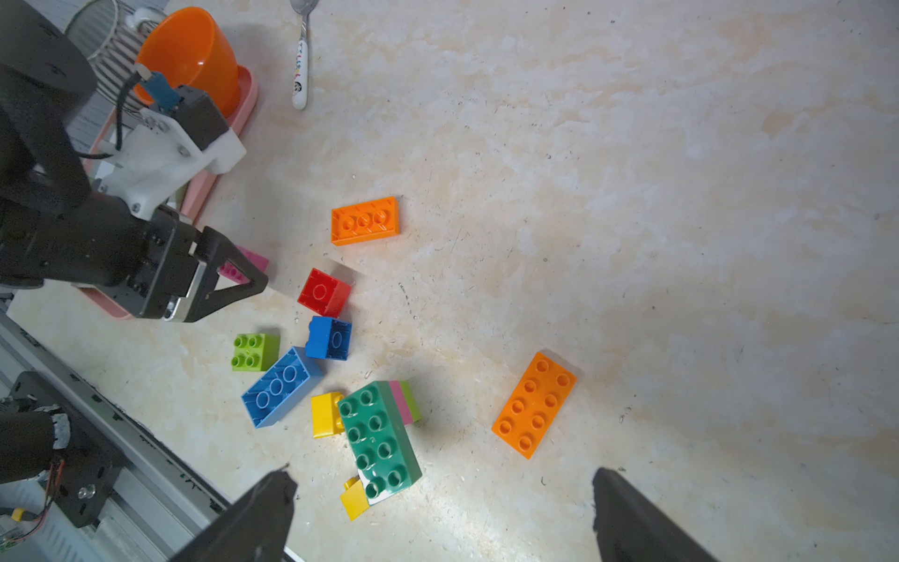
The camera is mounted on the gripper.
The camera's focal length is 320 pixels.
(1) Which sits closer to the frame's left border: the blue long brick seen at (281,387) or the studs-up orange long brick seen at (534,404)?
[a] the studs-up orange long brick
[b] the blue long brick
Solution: [b]
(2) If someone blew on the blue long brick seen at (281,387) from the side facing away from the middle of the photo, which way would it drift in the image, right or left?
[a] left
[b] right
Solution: [b]
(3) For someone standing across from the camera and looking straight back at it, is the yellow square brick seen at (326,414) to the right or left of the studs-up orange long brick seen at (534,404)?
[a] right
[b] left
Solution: [a]
